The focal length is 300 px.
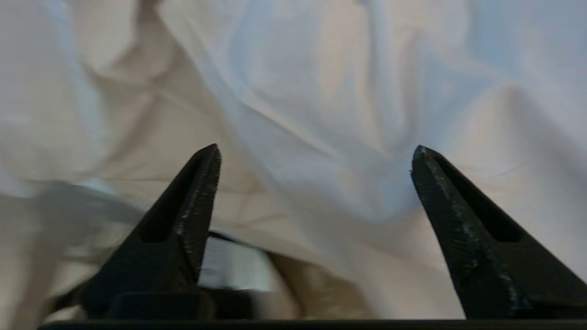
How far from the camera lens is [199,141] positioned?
288 mm

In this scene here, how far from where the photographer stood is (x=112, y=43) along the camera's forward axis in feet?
0.693

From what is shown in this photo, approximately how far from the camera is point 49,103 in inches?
8.83

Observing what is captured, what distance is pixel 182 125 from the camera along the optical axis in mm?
281

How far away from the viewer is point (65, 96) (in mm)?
222

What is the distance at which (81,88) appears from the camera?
0.220 meters

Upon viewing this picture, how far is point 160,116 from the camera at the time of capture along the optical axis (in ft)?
0.875

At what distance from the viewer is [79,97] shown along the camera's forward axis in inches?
8.80

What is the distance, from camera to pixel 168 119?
10.74 inches
